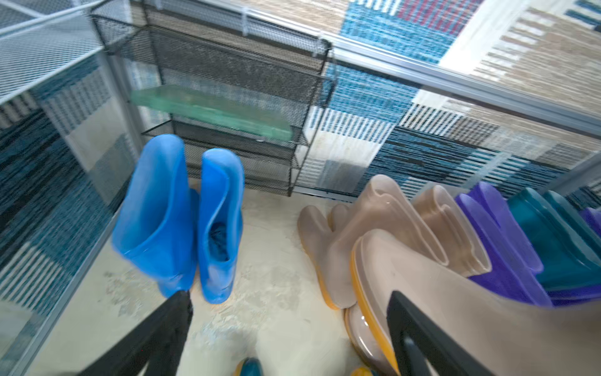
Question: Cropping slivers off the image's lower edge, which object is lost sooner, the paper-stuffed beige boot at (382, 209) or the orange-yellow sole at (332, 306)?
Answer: the orange-yellow sole

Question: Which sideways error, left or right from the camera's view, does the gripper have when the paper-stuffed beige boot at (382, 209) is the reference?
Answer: left

